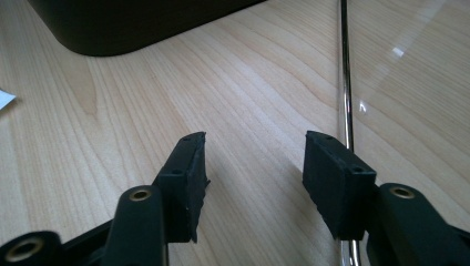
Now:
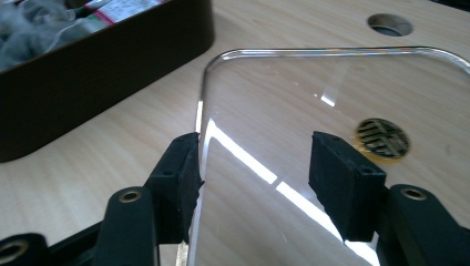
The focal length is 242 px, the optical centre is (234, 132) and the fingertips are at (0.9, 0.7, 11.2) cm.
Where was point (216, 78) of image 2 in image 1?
[354, 4]
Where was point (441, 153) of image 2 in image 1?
out of view
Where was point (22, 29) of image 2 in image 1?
out of view
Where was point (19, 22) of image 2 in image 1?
out of view
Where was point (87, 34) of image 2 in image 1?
out of view
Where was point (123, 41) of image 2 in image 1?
out of view
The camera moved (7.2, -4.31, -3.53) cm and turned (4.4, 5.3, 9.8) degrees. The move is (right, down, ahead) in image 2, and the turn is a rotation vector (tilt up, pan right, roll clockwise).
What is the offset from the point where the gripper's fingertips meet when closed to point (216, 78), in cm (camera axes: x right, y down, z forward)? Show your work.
Match in image 1: (354, 4)
Lens distortion: small
Without the rotation = (354, 4) rotated by (-4.4, -5.3, -9.8) degrees = (304, 16)
Shift in x = 304 - 216 = 88 px
Pixels from centre = 304 - 234 = 70 px
Depth = (focal length * move right - pixels from centre * move ahead) / shift = (242 * 7.2 - 70 * (-3.53)) / 88 = (1742.4 - (-247.1)) / 88 = 1989.5 / 88 = 22.6 cm
Right of the camera = (x - centre x) * depth / focal length = (216 - 234) * 22.6 / 242 = -1.7 cm
Down from the camera = (y - centre y) * depth / focal length = (78 - 132) * 22.6 / 242 = -5.0 cm
Offset = (right, down, depth) - fingertips = (-1.7, -5.0, 22.6) - (0.9, 0.7, 11.2) = (-2.6, -5.7, 11.4) cm
Between the fingers? no
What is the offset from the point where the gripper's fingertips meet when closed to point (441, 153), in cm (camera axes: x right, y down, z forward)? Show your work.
Match in image 1: out of view, so can't triangulate
Depth: about 17.7 cm
Right of the camera: about 15.3 cm
Down from the camera: about 1.5 cm
Offset = (right, down, depth) - fingertips = (15.3, 1.5, 17.7) - (0.9, 0.7, 11.2) = (14.4, 0.8, 6.5) cm
Between the fingers? no
